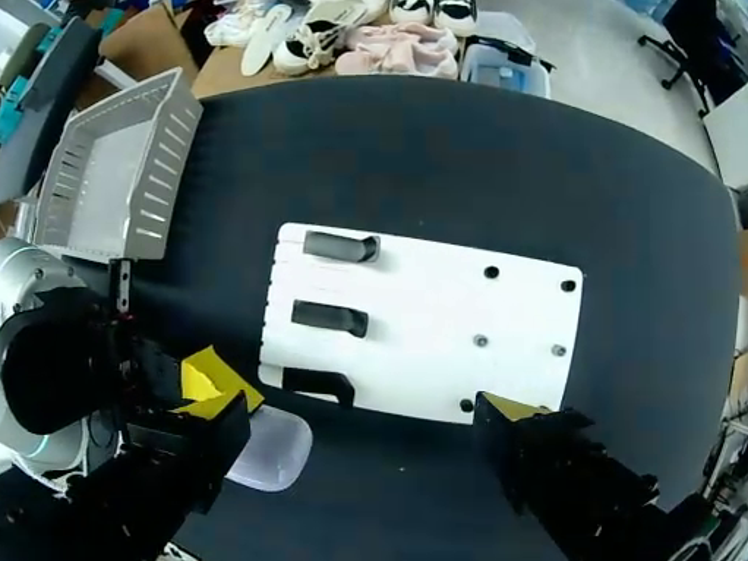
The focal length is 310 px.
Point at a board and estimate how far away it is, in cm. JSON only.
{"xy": [517, 312], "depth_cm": 25.2}
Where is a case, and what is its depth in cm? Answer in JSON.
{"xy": [271, 450], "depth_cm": 10.5}
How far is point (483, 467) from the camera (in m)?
0.253
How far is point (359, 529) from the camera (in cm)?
26.9
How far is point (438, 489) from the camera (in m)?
0.259
